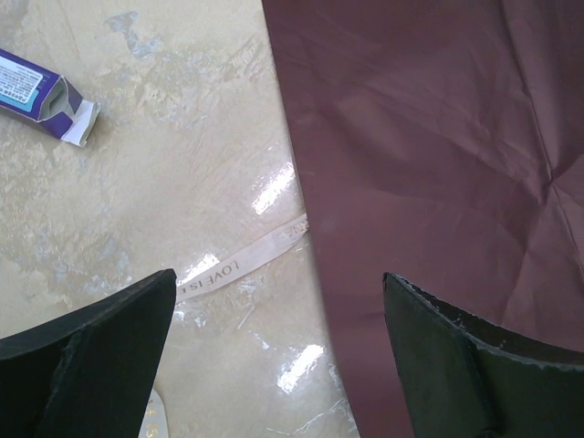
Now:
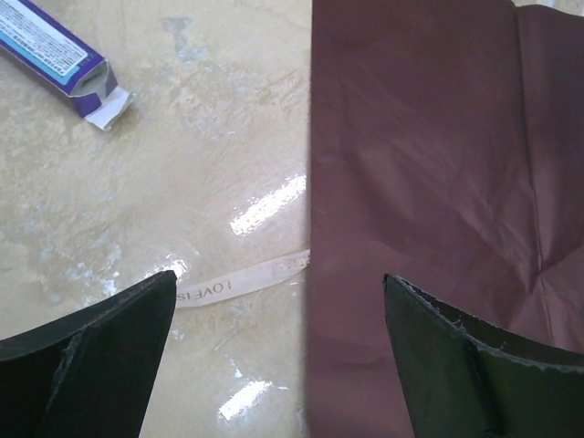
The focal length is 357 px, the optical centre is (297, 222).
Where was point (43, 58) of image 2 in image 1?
[3, 91]
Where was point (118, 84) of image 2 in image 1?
[83, 97]
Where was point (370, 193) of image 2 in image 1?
[356, 143]
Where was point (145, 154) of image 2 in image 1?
[127, 159]
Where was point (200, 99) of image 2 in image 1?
[165, 92]
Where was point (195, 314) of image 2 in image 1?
[211, 299]
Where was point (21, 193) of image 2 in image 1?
[24, 225]
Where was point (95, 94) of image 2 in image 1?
[62, 113]
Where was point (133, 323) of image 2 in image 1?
on the gripper
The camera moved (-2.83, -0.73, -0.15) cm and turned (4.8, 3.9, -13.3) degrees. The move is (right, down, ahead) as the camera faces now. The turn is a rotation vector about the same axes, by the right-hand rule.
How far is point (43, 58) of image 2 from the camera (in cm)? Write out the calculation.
In image 1: (3, 91)
Lens distortion: small
Corrected for the turn = (3, 91) rotated by (-4.8, -3.9, 13.3) degrees = (8, 50)
Disparity in x = 8 - 43 = -35 px
Pixels from centre = 8 - 297 = -289 px
Depth = (focal length * move right - pixels from centre * move ahead) / disparity = (357 * (-2.83) - (-289) * (-0.15)) / (-35) = (-1010.31 - 43.35) / (-35) = -1053.66 / (-35) = 30.1 cm
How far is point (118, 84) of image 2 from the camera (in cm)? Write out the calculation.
In image 1: (83, 97)
Lens distortion: small
Corrected for the turn = (83, 97) rotated by (-4.8, -3.9, 13.3) degrees = (88, 77)
Disparity in x = 88 - 118 = -30 px
Pixels from centre = 88 - 297 = -209 px
Depth = (focal length * move right - pixels from centre * move ahead) / disparity = (357 * (-2.83) - (-209) * (-0.15)) / (-30) = (-1010.31 - 31.35) / (-30) = -1041.66 / (-30) = 34.7 cm
